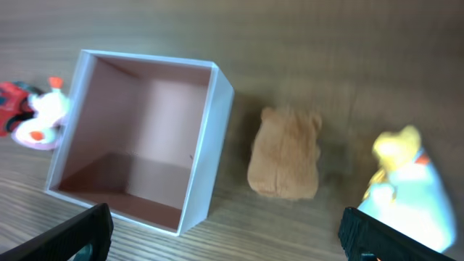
Distance from the fingertips to the white toy at (36, 134): 41.2 centimetres.
Along where the gripper points, the separation between its tips and the tan plush toy at (283, 170) is 13.6 centimetres.
Measured left/right from the fingertips, the tan plush toy at (283, 170) sits 5.5 centimetres right.
